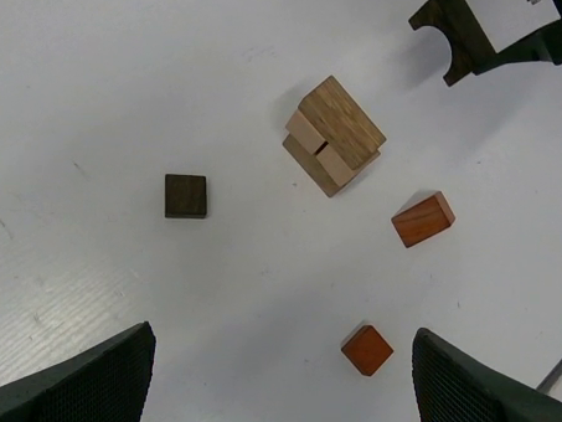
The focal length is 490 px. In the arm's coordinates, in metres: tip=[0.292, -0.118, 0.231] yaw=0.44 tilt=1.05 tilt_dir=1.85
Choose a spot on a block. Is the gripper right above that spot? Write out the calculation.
Block: at (366, 349)
Going straight down, the gripper lands at: (210, 343)
Gap right in the image ~ 0.123 m
Gap up in the image ~ -0.002 m
Image right, in the arm's axes = (cos(yaw), sin(yaw)) = (cos(0.44), sin(0.44)) = (0.905, 0.426)
Image up, in the arm's axes = (-sin(yaw), cos(yaw)) = (-0.426, 0.905)
Move = gap right * image right + gap up * image up = 0.123 * (0.905, 0.426) + (-0.002) * (-0.426, 0.905) = (0.112, 0.051) m
New position = tip + move = (0.292, -0.118) + (0.112, 0.051) = (0.404, -0.067) m
Distance to move = sqrt(0.112**2 + 0.051**2) = 0.123 m
Lined up (within 0.02 m)? 0.123 >= 0.02, so no
